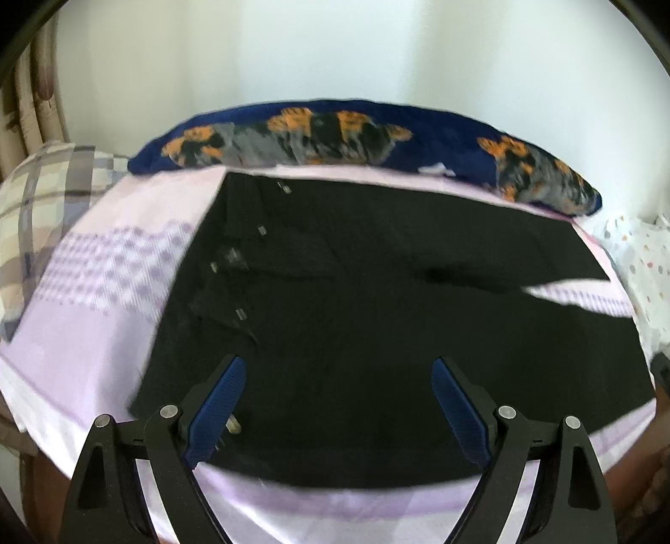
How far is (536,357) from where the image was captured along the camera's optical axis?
0.204m

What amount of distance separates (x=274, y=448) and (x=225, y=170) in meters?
0.417

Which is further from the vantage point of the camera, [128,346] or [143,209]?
[143,209]

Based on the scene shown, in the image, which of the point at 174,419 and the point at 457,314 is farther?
the point at 457,314

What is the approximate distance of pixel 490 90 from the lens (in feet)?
1.345

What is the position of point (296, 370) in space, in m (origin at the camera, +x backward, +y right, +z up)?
(-0.187, -0.029, -0.074)

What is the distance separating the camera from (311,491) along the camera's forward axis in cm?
12.7

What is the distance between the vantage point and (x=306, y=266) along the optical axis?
0.249m

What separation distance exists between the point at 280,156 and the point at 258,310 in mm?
314

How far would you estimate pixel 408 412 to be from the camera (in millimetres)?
170

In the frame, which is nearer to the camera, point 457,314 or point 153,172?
point 457,314

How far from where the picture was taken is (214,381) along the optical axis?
85mm

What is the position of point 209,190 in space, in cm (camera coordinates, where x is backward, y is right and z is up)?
(-35.1, -18.9, 12.5)

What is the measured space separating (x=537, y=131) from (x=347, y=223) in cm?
60.8

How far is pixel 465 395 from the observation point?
0.248ft

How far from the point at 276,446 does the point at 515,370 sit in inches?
8.74

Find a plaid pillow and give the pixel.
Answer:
[39,201]

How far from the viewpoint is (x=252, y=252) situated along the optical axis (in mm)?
259
